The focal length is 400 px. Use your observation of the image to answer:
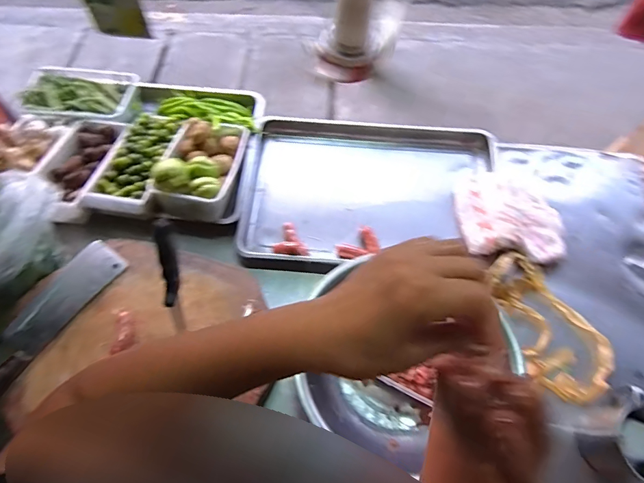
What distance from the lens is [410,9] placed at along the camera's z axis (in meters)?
2.475

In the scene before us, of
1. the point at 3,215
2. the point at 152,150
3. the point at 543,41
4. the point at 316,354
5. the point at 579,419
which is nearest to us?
the point at 316,354

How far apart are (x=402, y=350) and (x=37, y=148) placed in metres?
0.945

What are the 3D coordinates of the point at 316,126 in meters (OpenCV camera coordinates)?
(-0.016, -0.289, 1.014)

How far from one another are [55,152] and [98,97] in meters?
0.190

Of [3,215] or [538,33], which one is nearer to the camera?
[3,215]

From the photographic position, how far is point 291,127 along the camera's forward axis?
1003mm

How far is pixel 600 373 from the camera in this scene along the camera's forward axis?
0.771m

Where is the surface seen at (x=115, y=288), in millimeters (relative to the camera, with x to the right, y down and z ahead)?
(-389, 88, 737)

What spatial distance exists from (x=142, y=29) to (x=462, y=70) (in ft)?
6.323

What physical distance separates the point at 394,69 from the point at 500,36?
24.98 inches

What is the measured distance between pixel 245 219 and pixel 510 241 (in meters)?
0.556

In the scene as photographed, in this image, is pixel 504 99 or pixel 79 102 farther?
pixel 504 99

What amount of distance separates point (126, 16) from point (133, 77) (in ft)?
1.516

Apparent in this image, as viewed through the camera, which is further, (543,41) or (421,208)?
(543,41)

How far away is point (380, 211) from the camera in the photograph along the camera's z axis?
0.932 meters

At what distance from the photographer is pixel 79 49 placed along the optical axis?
218.3 cm

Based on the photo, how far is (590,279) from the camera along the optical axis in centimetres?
88.5

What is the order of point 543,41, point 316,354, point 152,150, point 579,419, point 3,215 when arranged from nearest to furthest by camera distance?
1. point 316,354
2. point 3,215
3. point 579,419
4. point 152,150
5. point 543,41

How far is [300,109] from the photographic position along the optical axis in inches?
82.26

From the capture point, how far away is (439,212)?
0.938m

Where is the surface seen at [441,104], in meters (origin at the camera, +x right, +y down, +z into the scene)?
(0.650, -0.749, 2.230)

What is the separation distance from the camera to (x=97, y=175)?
81.5 cm
